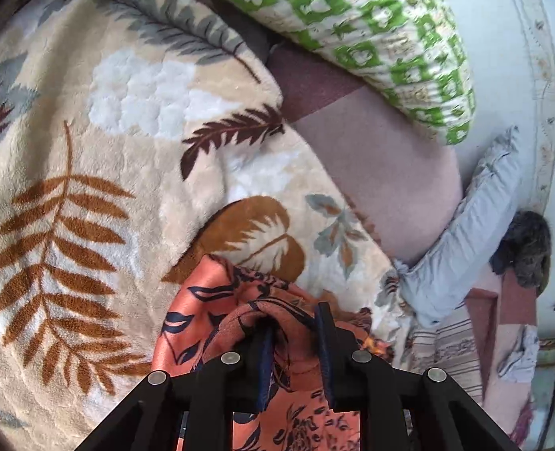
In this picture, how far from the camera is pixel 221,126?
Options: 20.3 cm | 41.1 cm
20.3 cm
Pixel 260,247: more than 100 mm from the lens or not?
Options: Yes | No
Yes
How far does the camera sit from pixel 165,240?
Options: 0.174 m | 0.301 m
0.174 m
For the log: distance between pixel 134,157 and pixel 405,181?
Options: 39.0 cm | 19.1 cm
39.0 cm
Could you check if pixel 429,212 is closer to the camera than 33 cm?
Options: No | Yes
No
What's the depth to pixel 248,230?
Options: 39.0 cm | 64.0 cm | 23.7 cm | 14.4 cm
23.7 cm
